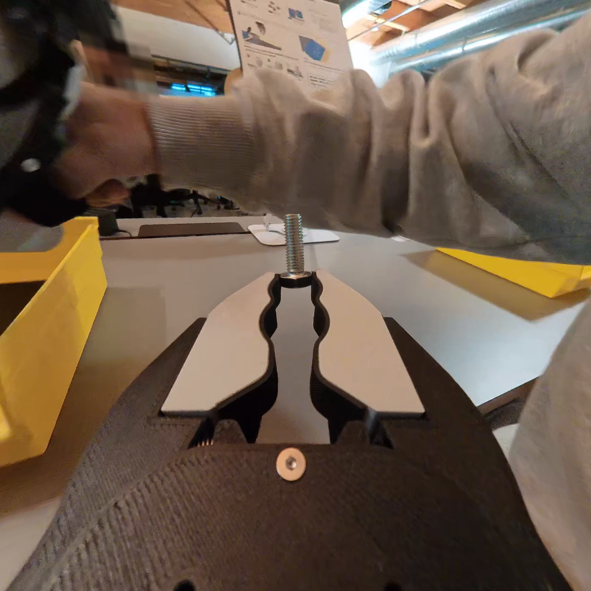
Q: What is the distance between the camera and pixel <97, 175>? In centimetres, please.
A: 15.8 cm
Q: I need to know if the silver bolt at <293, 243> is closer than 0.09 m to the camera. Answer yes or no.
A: no
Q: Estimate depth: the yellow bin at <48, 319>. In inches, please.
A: 7.6 in
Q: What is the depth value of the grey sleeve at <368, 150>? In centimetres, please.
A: 20.5 cm
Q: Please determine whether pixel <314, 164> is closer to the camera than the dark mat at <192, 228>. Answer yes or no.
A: yes
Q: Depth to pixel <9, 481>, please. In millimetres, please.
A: 168 mm
